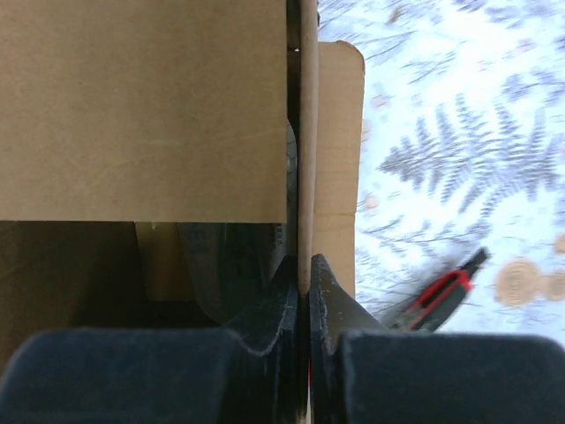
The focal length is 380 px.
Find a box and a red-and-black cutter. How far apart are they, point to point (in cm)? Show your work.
Box: pixel (83, 137), depth: about 9.2 cm
Red-and-black cutter: pixel (439, 300), depth: about 29.9 cm
Offset in the image plane: about 18.0 cm
Depth offset = 29.9 - 9.2 = 20.7 cm
Total distance = sqrt(offset in the image plane^2 + depth offset^2) = sqrt(18.0^2 + 20.7^2) = 27.4 cm
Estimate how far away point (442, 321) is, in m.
0.297
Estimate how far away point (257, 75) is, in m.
0.088
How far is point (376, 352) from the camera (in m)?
0.033
